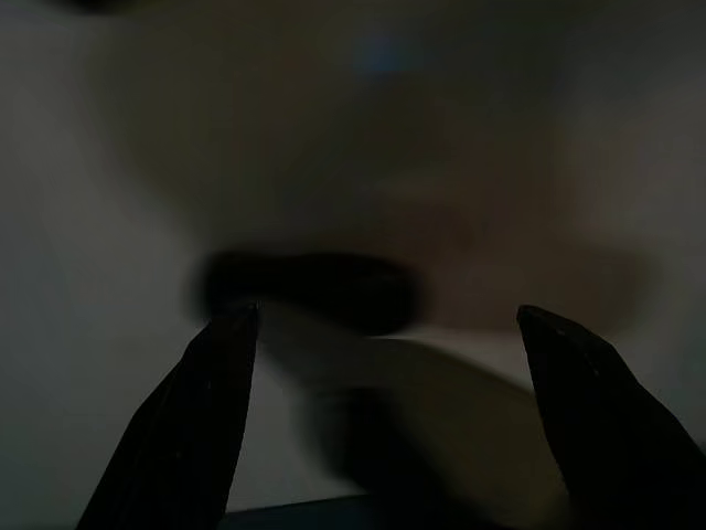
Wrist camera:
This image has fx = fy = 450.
Q1. What's the z-distance of the surface at (213, 322) from the camera (cm)? Round it. Number only.
A1. 10

